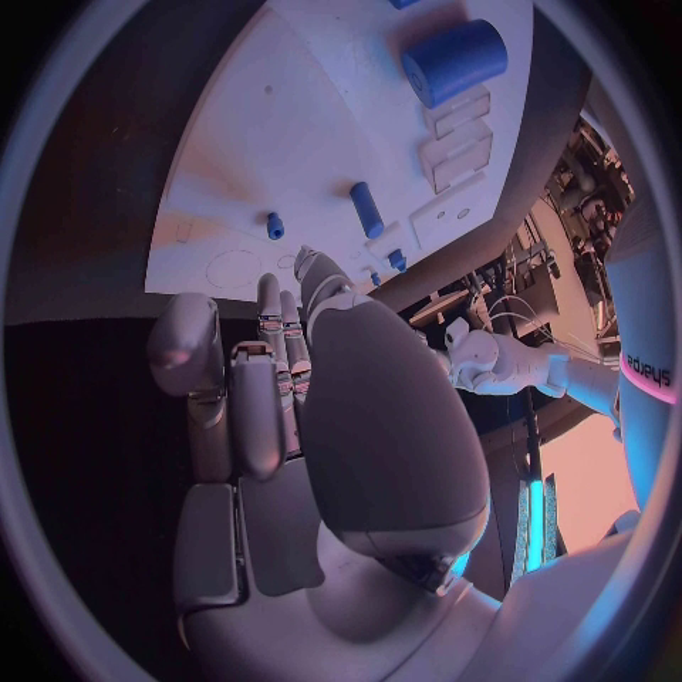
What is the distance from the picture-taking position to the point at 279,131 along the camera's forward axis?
0.09 metres

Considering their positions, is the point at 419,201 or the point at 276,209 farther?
the point at 419,201

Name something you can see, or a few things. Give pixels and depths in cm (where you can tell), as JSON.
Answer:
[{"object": "peg", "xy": [368, 209], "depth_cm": 13.6}, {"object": "thick cylinder", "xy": [452, 60]}]

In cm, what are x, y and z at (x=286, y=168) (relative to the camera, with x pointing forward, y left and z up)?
(11.5, 3.6, 10.0)

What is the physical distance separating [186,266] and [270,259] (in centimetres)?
9.3

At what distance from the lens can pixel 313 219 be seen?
0.17m

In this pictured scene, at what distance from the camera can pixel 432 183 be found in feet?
0.49

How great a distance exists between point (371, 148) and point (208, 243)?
155 mm

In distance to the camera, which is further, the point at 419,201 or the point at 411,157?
the point at 419,201

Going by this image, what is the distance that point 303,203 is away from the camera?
0.498 feet

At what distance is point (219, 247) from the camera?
0.513 ft

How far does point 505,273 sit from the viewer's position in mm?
619

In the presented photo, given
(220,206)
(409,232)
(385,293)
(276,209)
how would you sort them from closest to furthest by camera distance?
(220,206) < (276,209) < (409,232) < (385,293)

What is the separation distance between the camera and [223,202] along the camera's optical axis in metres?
0.12

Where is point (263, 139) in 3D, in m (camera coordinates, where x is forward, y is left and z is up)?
(0.090, 0.046, 0.101)

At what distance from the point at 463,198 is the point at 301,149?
0.717 ft

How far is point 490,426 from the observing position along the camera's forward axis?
235.9 cm

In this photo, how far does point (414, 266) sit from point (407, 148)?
0.931 ft
